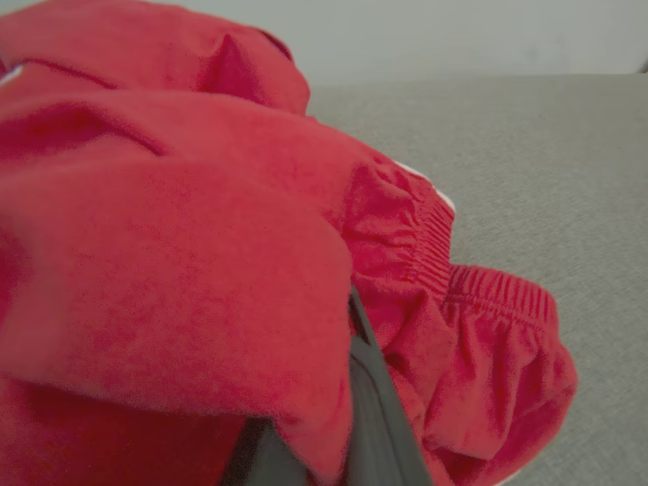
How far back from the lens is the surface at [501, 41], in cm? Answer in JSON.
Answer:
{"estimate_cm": 60.5}
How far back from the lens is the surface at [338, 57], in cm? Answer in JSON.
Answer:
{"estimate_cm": 54.4}
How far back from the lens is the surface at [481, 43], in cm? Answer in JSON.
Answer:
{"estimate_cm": 60.1}
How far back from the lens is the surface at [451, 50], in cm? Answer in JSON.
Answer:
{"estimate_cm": 59.4}
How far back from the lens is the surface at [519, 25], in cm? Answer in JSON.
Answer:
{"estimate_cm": 58.7}
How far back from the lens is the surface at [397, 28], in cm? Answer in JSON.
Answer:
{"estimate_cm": 53.8}
